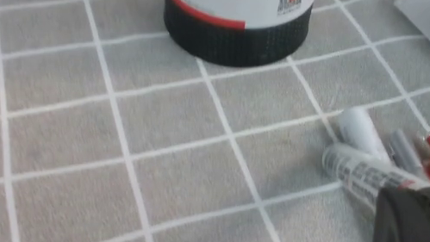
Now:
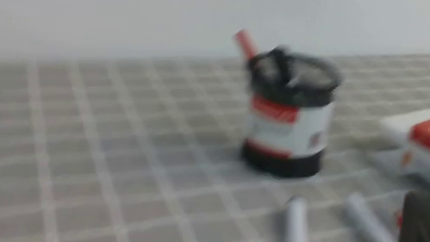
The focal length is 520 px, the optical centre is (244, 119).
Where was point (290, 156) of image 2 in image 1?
[246, 28]
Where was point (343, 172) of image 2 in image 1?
[346, 45]
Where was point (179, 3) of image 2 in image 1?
out of view
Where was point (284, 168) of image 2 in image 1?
[236, 48]
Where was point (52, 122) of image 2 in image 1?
out of view
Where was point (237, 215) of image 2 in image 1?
[135, 158]
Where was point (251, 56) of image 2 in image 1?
out of view
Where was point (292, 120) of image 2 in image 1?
out of view
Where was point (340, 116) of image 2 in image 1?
out of view
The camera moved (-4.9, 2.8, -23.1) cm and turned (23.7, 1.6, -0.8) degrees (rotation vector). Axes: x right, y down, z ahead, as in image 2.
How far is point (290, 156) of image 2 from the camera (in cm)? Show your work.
Same point in image 1: (246, 28)
Lens distortion: small
Without the rotation = (246, 28) rotated by (-23.7, -1.6, 0.8) degrees = (231, 246)
Shift in y = 246 - 156 = 90 px
Pixels from centre = 246 - 119 = 127 px
Depth = (focal length * move down - pixels from centre * move ahead) / shift = (520 * 2.8 - 127 * (-23.1)) / 90 = (1456 - (-2933.7)) / 90 = 4389.7 / 90 = 48.8 cm
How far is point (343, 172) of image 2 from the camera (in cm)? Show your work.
Same point in image 1: (346, 45)
Lens distortion: small
Without the rotation = (346, 45) rotated by (-23.7, -1.6, 0.8) degrees = (333, 265)
Shift in y = 265 - 172 = 93 px
Pixels from centre = 265 - 119 = 146 px
Depth = (focal length * move down - pixels from centre * move ahead) / shift = (520 * 2.8 - 146 * (-23.1)) / 93 = (1456 - (-3372.6)) / 93 = 4828.6 / 93 = 51.9 cm
